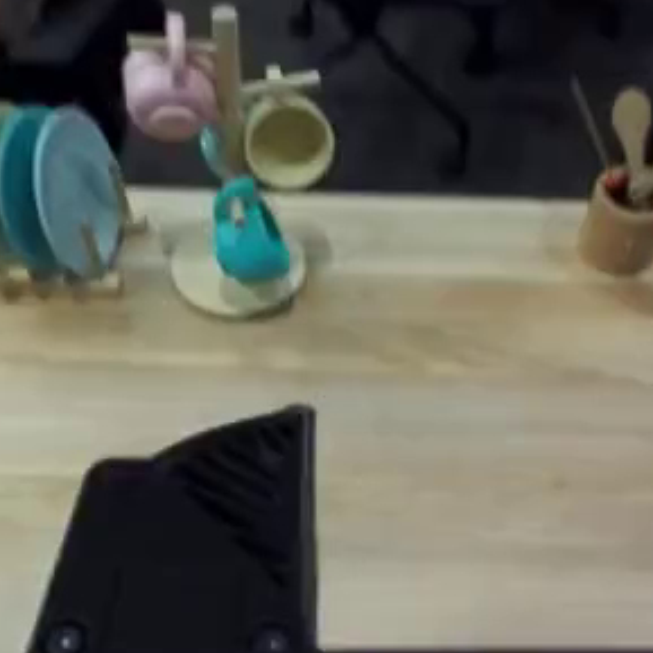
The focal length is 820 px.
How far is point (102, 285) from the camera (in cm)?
60.1
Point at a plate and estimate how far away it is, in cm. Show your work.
Pixel: (77, 193)
Opposite edges: (68, 108), (87, 276)
Apparent size = sqrt((87 - 68)**2 + (276 - 108)**2) = 169 px
Real size ~ 11.6 cm
Distance from the camera = focal length * real size / apparent size = 820 * 11.6 / 169 = 56.3 cm
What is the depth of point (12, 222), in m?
0.540
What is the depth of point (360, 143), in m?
2.075
